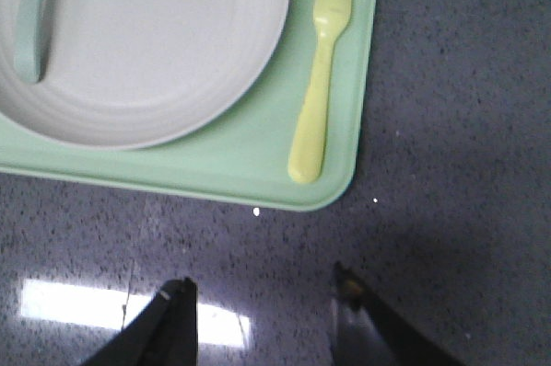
The sideways and vertical offset from the gripper's axis to the plate at (155,54) is 7.3 centimetres left and 4.6 centimetres up.
The side offset from the fingertips to the tray at (232,160) works out to 1.8 centimetres left.
The gripper's remaining advance to be level with the tray at (232,160) is 19.3 centimetres.
